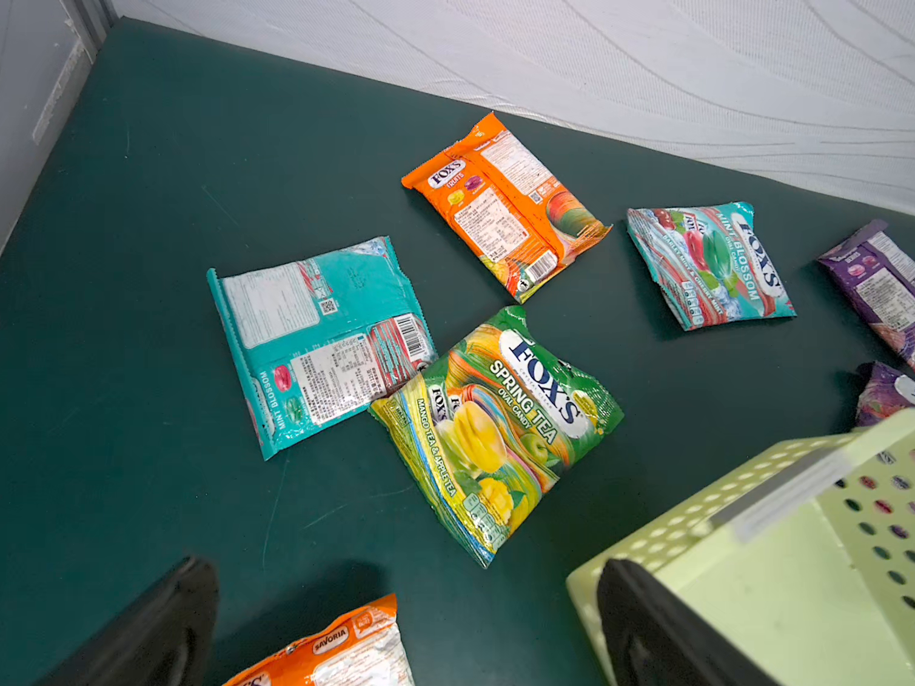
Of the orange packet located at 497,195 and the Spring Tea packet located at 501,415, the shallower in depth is the Spring Tea packet.
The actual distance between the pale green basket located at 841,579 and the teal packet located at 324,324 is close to 17.4 inches.
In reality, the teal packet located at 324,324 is 5.8 inches wide.
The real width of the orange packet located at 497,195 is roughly 6.4 inches.
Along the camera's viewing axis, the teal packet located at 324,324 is 12.2 inches out.
